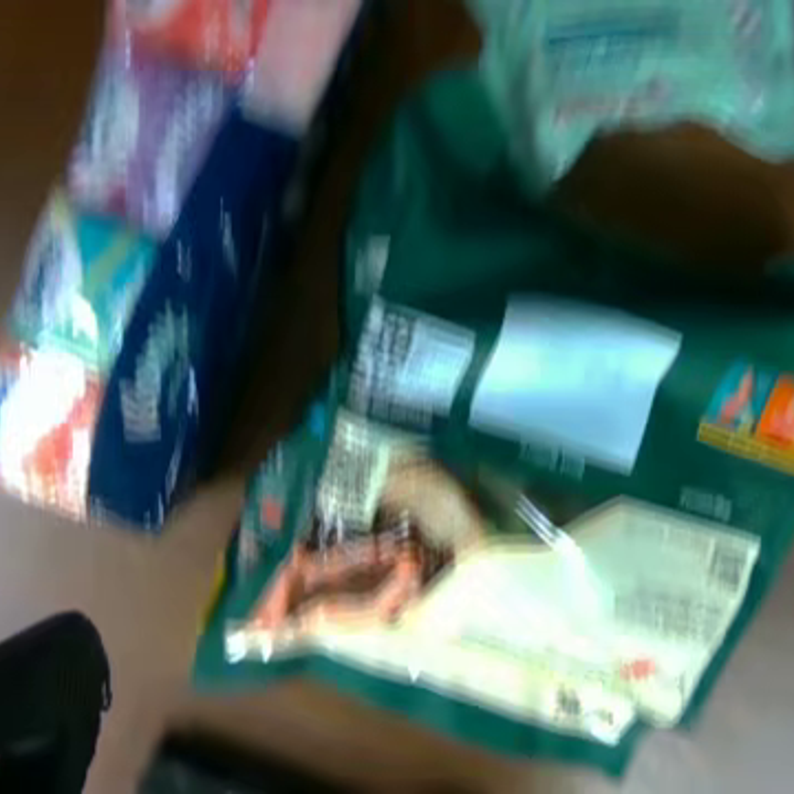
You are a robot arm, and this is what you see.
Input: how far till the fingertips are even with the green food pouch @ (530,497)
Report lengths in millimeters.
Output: 119
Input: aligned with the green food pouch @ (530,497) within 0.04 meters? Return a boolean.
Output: False
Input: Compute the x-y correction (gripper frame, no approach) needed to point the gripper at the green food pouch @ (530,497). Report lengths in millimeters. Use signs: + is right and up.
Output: (16, -56)
